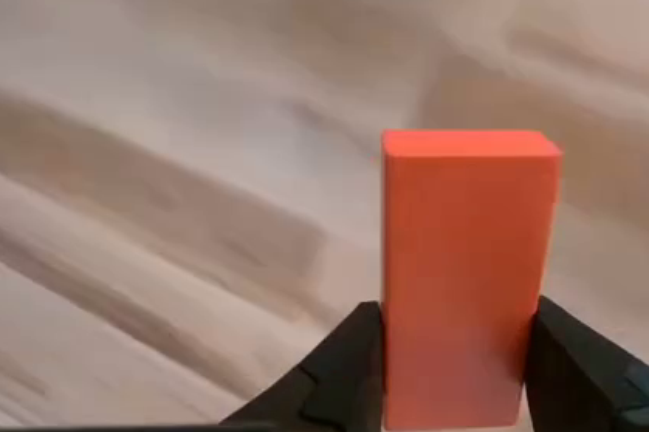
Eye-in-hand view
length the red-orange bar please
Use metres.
0.058
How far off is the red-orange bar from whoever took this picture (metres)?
0.082
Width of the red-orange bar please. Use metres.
0.028
